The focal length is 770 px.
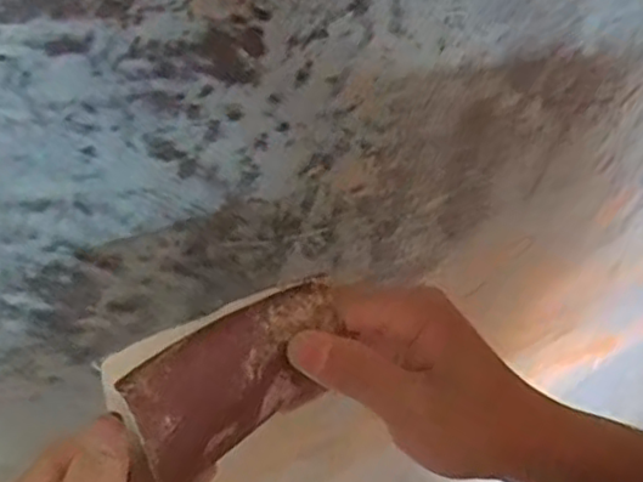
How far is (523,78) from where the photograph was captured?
42.8 centimetres

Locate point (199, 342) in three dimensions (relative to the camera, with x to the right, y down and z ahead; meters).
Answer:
(-0.048, 0.040, 0.306)

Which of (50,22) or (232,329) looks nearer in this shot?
(50,22)

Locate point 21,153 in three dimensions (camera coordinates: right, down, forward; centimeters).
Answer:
(-11.8, -3.4, 30.6)

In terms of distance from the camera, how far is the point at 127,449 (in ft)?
0.953

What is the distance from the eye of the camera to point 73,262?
14.23 inches

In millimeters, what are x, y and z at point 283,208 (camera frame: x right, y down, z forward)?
(-20, -17, 410)

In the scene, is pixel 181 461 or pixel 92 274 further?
pixel 92 274

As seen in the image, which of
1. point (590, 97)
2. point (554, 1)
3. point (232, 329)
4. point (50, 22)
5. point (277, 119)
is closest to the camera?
point (50, 22)

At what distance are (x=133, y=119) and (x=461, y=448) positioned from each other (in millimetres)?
199

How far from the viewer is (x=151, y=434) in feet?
0.953

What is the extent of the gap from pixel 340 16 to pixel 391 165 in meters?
0.112

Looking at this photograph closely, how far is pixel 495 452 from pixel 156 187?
0.638ft

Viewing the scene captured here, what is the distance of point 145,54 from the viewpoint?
0.301 meters

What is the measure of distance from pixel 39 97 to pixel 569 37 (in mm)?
283

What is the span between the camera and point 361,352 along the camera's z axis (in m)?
0.338

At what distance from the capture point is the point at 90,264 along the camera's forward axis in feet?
1.202

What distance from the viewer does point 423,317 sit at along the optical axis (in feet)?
1.123

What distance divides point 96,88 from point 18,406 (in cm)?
20.0

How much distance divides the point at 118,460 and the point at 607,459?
23.2 centimetres

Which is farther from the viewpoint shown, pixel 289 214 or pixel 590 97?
pixel 590 97

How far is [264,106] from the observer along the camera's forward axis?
13.84 inches

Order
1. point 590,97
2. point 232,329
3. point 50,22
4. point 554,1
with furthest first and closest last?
point 590,97 > point 554,1 > point 232,329 > point 50,22
